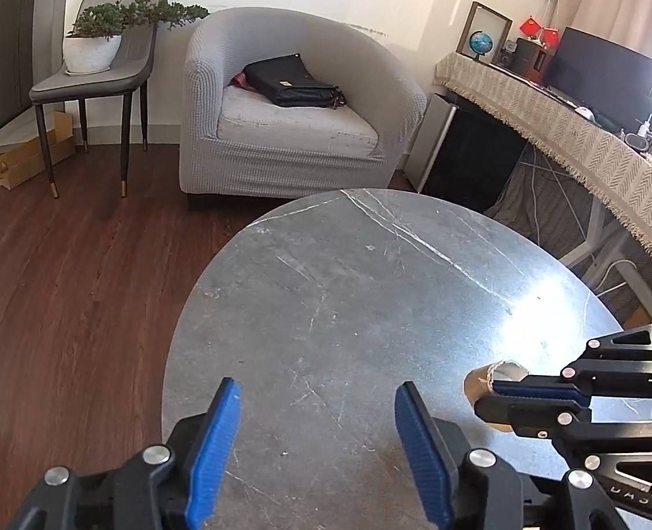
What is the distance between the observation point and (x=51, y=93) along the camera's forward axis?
2.531ft

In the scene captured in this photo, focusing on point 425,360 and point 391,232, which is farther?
point 391,232

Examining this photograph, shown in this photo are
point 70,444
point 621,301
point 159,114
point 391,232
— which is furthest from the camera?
point 159,114

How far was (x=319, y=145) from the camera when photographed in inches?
38.71

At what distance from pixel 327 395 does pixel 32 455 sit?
0.703 metres

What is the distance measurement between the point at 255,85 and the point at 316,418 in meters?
1.195

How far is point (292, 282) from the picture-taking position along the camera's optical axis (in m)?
0.242

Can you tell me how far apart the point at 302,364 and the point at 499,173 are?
5.489 feet

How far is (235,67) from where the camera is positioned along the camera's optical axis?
1.109 metres

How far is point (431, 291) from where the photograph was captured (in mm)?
274

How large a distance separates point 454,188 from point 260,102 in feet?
3.285

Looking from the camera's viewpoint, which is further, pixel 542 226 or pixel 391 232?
pixel 542 226

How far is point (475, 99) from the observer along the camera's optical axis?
126.9cm

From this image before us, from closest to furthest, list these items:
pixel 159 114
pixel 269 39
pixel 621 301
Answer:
1. pixel 621 301
2. pixel 269 39
3. pixel 159 114

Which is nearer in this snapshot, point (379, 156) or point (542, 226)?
point (379, 156)

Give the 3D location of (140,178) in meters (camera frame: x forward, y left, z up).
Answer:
(1.203, 0.706, 0.344)

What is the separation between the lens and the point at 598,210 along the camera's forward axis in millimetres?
908

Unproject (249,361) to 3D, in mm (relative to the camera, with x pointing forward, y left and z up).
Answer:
(188, 42, -53)

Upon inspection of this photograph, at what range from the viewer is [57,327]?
67.4 centimetres

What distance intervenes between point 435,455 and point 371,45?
4.443 ft

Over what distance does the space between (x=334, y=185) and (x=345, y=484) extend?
1.018 metres

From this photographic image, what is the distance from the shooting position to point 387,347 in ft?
0.723

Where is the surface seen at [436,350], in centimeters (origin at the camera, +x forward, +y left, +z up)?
(22.9, -7.6, -5.7)
